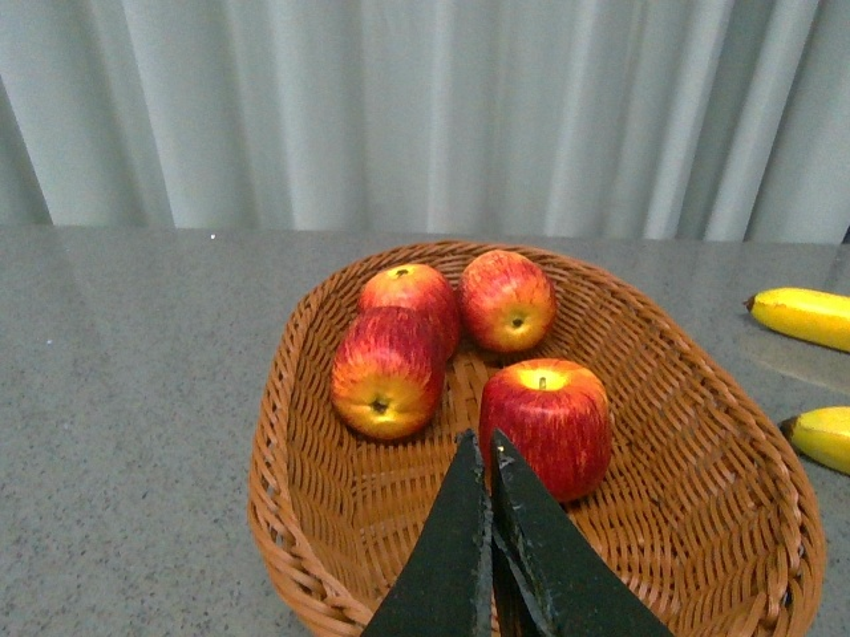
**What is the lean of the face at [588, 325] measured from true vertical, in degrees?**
27

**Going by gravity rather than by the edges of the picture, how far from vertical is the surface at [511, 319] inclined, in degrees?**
6

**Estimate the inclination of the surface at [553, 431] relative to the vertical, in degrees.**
26

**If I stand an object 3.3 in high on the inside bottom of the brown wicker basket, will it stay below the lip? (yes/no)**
no

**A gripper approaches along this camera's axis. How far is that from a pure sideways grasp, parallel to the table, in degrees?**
30

